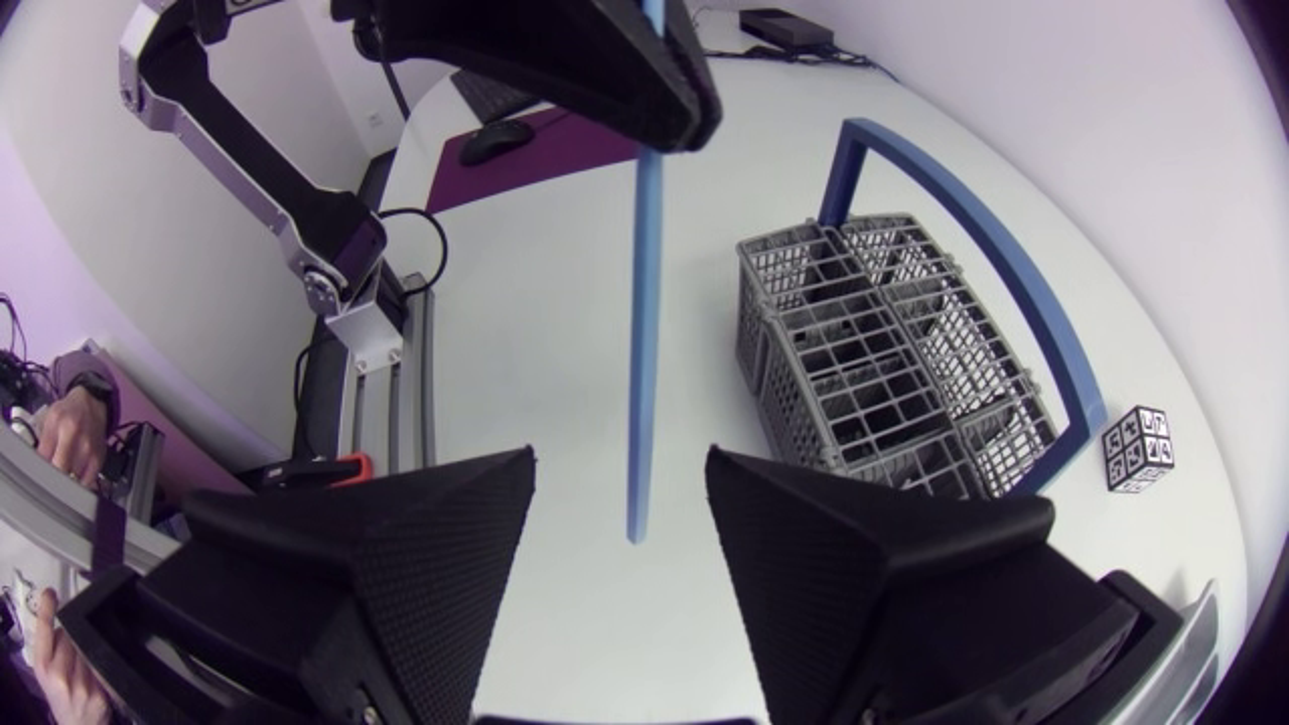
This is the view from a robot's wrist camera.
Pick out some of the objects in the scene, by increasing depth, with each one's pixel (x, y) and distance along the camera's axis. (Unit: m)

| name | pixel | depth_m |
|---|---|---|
| gray plastic cutlery basket | [865, 353] | 0.235 |
| black computer mouse | [498, 137] | 0.635 |
| purple mouse pad | [564, 141] | 0.646 |
| black keyboard | [490, 99] | 0.794 |

